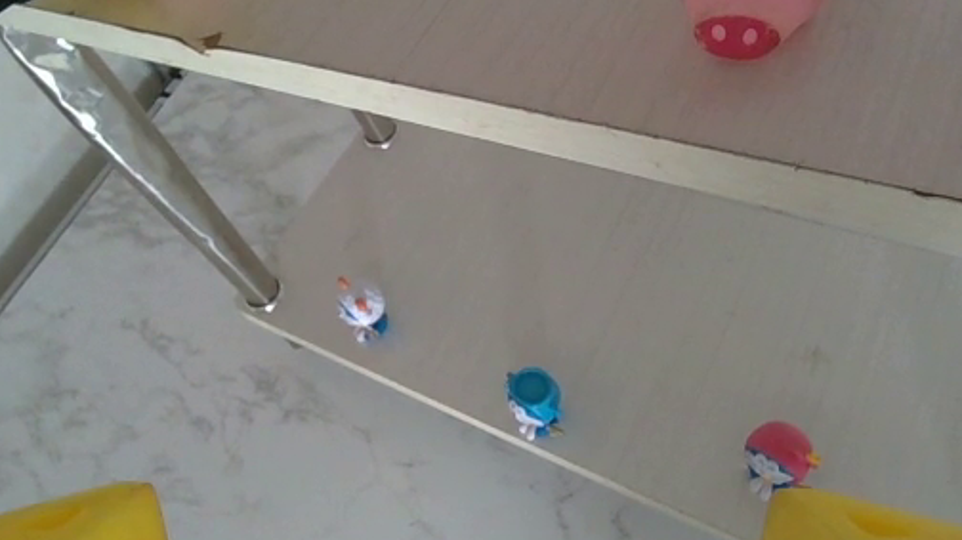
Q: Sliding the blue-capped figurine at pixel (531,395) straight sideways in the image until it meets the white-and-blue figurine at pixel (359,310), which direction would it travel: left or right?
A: left
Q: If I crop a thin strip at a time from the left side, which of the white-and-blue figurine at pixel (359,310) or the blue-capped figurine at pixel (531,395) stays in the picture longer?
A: the blue-capped figurine
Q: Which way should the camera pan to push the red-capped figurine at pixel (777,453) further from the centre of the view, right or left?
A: left
